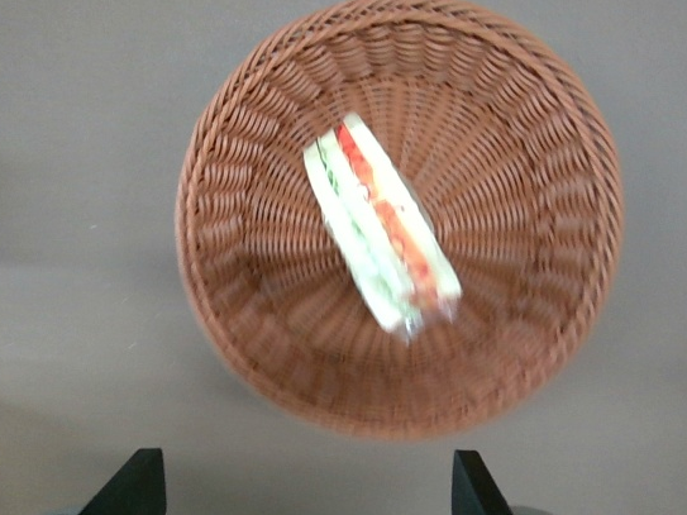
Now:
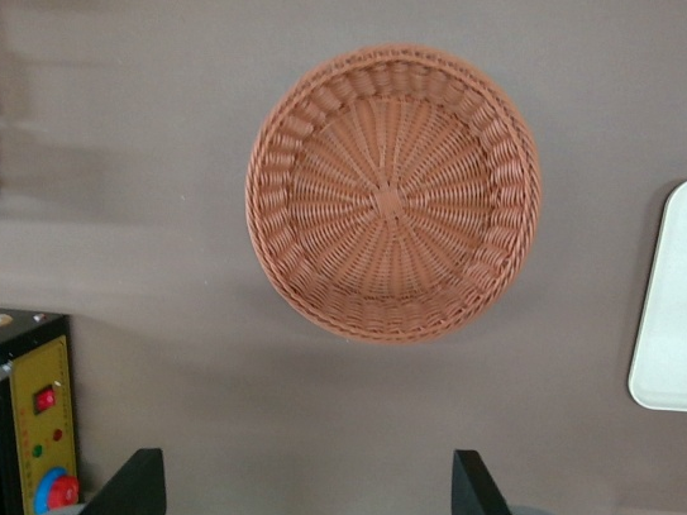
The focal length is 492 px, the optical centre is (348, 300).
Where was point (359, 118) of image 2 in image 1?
[348, 111]
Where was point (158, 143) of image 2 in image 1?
[54, 148]
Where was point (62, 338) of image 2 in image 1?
out of view
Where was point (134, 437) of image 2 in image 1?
out of view
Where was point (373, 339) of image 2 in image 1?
[371, 435]
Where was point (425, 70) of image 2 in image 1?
[449, 36]
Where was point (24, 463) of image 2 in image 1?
out of view
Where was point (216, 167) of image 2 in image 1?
[141, 183]
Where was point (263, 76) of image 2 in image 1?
[205, 49]
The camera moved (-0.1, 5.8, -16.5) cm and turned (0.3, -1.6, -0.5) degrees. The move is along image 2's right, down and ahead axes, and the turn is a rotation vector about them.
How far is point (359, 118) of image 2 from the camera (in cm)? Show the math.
Match in image 1: (348, 111)
Lens distortion: small
Without the rotation = (348, 111) rotated by (-0.3, 1.6, 0.5) degrees = (363, 114)
Parallax in x = 363 - 359 = 4 px, too small to triangulate
Depth ≈ 51.1 cm
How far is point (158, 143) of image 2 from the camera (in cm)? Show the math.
Match in image 1: (54, 148)
Lens distortion: small
Without the rotation = (54, 148) rotated by (-0.3, 1.6, 0.5) degrees = (74, 151)
Parallax in x = 74 - 158 = -84 px
Pixels from centre = 74 - 348 = -274 px
Depth = (focal length * move right - pixels from centre * move ahead) / parallax = (492 * (-0.1) - (-274) * (-16.5)) / (-84) = (-49.2 - 4521) / (-84) = -4570.2 / (-84) = 54.4 cm
